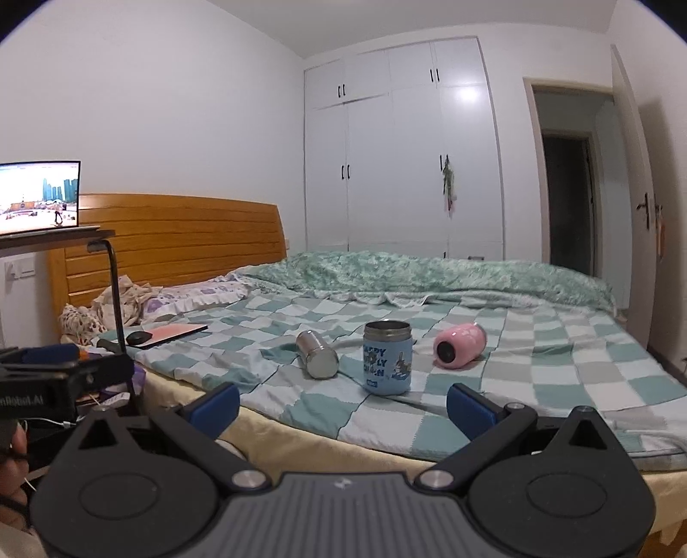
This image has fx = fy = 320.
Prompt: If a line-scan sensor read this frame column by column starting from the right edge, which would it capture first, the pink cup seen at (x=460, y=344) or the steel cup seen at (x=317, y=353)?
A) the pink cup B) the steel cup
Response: A

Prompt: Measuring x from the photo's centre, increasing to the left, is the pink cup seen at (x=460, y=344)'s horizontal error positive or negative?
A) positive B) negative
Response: B

